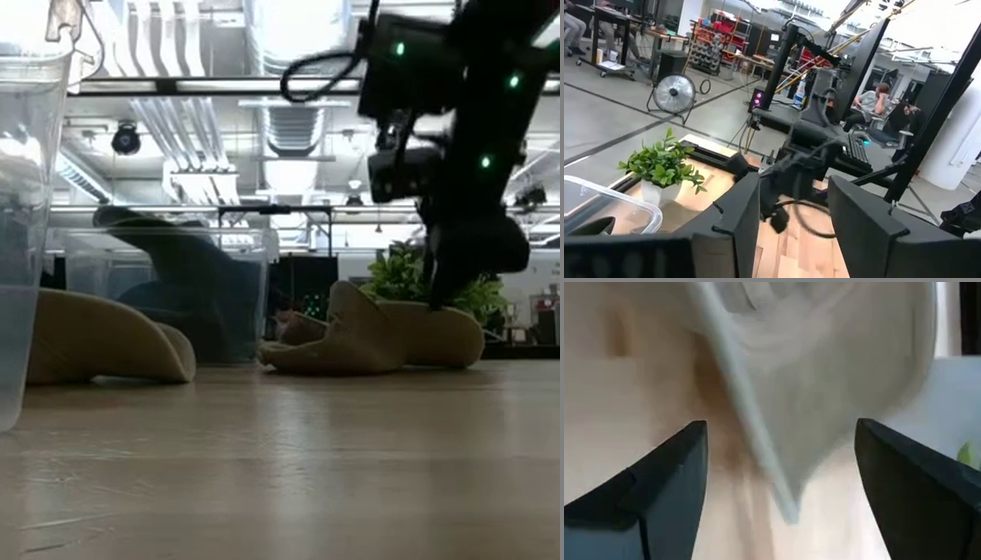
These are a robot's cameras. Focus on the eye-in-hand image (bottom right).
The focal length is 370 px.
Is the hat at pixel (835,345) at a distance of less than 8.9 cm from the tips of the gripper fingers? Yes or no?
no
